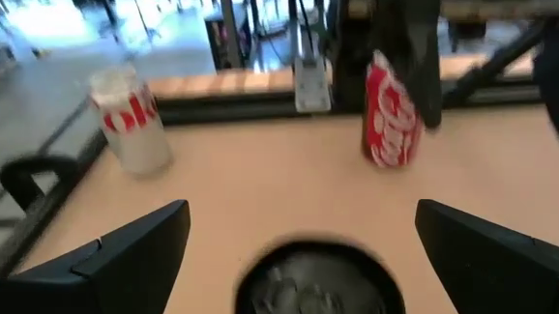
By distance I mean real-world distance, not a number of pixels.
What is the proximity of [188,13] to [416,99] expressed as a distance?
4.358 meters

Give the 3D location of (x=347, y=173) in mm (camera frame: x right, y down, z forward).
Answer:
(80, 19, 370)

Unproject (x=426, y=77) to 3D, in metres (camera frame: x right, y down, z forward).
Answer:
(0.092, -0.050, 0.197)

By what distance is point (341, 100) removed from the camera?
1.478ft

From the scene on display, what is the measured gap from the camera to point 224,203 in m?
0.351

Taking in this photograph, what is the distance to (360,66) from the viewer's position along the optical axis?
41.0 cm

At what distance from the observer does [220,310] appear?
257mm

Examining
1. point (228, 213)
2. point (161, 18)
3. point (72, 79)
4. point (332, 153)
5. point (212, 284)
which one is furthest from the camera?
point (161, 18)

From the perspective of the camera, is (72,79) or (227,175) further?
(72,79)

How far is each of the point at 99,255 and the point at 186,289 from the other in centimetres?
23.3

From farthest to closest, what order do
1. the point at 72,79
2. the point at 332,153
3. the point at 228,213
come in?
the point at 72,79, the point at 332,153, the point at 228,213

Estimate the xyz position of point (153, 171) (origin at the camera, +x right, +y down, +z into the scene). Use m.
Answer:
(-0.161, 0.019, 0.397)

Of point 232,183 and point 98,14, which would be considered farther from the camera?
point 98,14

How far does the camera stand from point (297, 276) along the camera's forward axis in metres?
0.273

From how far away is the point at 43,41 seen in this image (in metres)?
3.766

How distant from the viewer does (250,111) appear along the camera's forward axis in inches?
18.88

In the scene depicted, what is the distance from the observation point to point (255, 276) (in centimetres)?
27.7

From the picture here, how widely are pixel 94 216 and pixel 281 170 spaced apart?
222 mm

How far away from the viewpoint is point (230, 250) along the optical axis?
0.301m

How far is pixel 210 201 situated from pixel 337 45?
0.252 meters

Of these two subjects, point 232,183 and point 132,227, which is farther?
point 232,183

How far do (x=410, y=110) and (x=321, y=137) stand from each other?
0.142 meters

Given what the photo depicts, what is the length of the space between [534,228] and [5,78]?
178.71 inches
